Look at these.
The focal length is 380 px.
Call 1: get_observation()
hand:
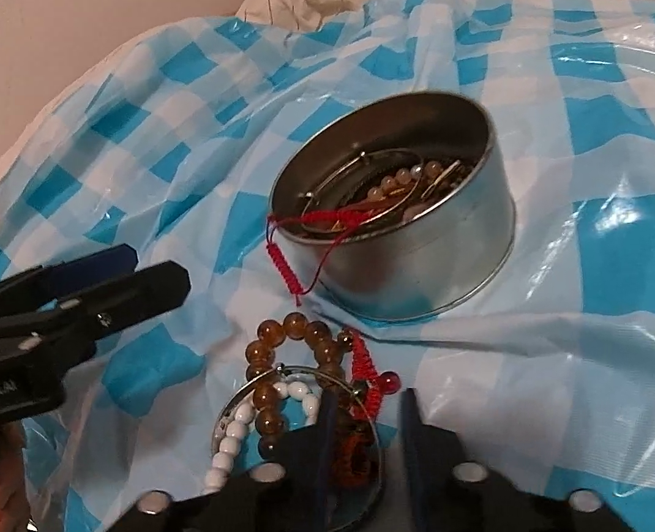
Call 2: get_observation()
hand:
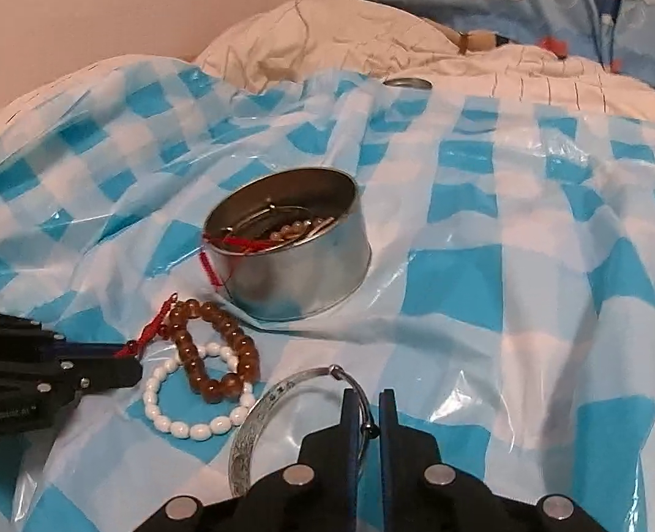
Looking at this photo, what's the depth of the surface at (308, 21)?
The surface at (308, 21) is at a depth of 817 mm.

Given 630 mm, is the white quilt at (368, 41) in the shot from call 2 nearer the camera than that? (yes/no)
No.

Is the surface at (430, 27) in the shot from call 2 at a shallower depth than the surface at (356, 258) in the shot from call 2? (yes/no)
No.

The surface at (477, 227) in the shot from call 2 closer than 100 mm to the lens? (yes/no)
No.

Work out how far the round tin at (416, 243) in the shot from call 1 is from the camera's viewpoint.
From where the picture was taken, the round tin at (416, 243) in the shot from call 1 is about 118 mm away.

